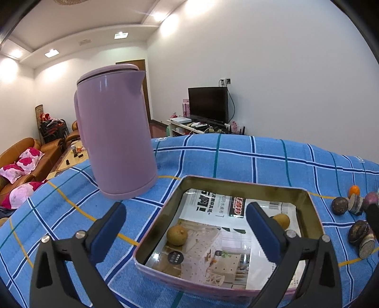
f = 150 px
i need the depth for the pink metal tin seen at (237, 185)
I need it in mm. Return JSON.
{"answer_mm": 201}

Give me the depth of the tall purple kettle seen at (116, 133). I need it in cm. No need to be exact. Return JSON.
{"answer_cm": 20}

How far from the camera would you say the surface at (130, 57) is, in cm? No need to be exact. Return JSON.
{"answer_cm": 317}

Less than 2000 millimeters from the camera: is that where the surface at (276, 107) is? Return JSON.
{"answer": true}

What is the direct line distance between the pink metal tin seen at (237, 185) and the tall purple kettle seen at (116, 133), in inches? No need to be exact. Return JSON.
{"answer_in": 8}

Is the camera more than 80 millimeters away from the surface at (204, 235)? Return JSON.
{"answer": true}

